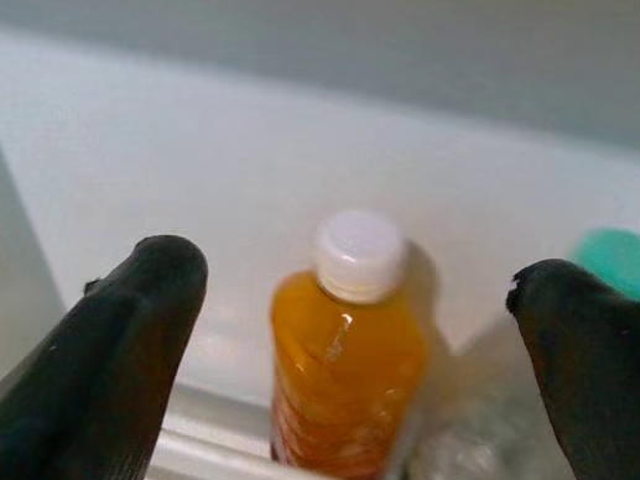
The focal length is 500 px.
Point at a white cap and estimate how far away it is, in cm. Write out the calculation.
Location: (362, 248)
Edges: (360, 210), (360, 302)
Size in the image = 302 - 210 = 92 px
Real size ≈ 3.1 cm
Distance = focal length * real size / size in the image = 500 * 3.1 / 92 = 16.8 cm
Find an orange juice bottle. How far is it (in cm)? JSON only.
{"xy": [350, 349], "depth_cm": 17.0}
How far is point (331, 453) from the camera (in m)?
0.195
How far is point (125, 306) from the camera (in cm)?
7.1
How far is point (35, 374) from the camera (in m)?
0.061
